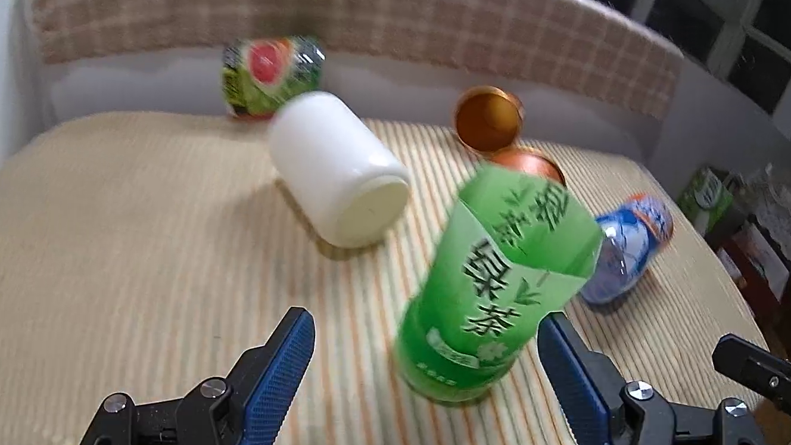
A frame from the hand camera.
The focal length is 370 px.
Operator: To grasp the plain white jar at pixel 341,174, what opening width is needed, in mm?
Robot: 69 mm
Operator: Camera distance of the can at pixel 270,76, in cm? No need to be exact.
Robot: 30 cm
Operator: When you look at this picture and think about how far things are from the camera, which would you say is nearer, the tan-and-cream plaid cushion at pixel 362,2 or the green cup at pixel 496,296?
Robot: The green cup
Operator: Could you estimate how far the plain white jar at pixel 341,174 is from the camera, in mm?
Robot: 211 mm
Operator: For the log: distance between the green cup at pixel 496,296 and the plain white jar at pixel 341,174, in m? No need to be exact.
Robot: 0.13 m
